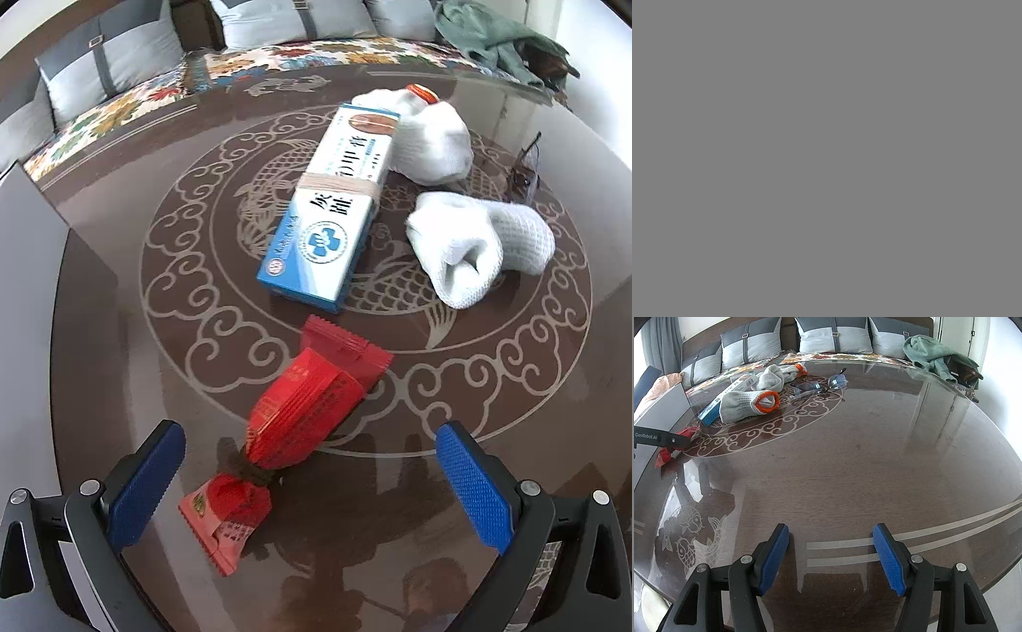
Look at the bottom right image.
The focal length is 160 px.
Operator: From the camera, how far is the point at (x=943, y=496)?
Robot: 0.140 metres.
Operator: how far away is the point at (x=875, y=420) from the point at (x=795, y=495)
Robot: 0.160 metres.
Operator: Quick sanity check: the point at (x=840, y=373) more than 0.5 metres out from the camera?
Robot: No.
Operator: I wonder if the point at (x=793, y=420) is further away from the camera than the point at (x=826, y=376).
Robot: No.
Operator: Is it the point at (x=917, y=587) or the point at (x=795, y=495) that's farther from the camera?
Robot: The point at (x=795, y=495).
